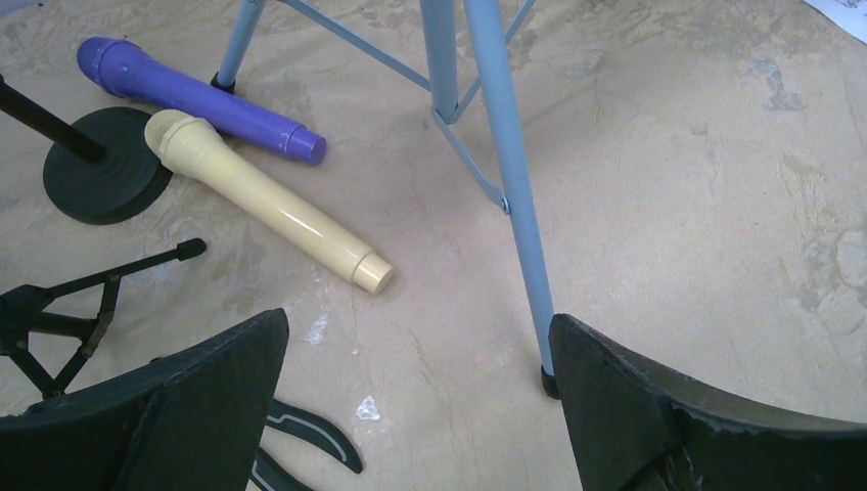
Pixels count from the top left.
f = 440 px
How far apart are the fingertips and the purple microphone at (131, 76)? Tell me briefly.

About 0.384 m.

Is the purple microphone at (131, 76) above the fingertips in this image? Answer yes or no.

Yes.

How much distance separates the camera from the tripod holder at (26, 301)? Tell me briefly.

Depth: 0.269 m.

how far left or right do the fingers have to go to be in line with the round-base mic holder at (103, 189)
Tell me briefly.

Approximately 0.274 m to the left.

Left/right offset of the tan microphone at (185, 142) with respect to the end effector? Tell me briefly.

Close to 0.194 m to the left.

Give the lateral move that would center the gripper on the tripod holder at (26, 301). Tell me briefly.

0.247 m to the left to line up with the tripod holder at (26, 301).

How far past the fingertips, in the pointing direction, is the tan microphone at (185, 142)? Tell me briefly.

Still 0.212 m.

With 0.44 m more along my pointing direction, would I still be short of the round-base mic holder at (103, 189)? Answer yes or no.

no

